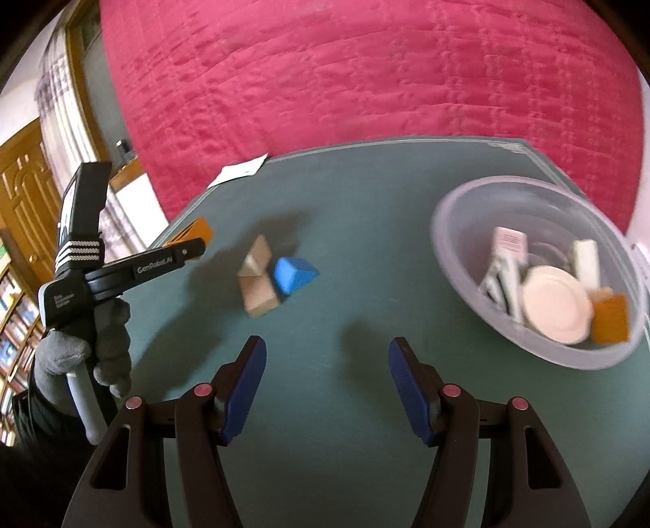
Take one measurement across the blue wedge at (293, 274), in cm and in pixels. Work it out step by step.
Real span ≈ 3.3 cm
Endpoints: (282, 257), (301, 287)
Apparent span = sqrt((301 - 282)^2 + (287 - 257)^2) = 36 px
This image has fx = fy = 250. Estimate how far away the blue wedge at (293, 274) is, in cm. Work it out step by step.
Distance from the camera = focal length * real span / apparent span = 250 * 3.3 / 36 = 22.9 cm
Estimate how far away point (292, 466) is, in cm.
11.8
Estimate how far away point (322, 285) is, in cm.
22.2
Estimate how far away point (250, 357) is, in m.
0.09
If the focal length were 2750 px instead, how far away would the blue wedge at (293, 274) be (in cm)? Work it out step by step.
Distance from the camera = focal length * real span / apparent span = 2750 * 3.3 / 36 = 252.1 cm
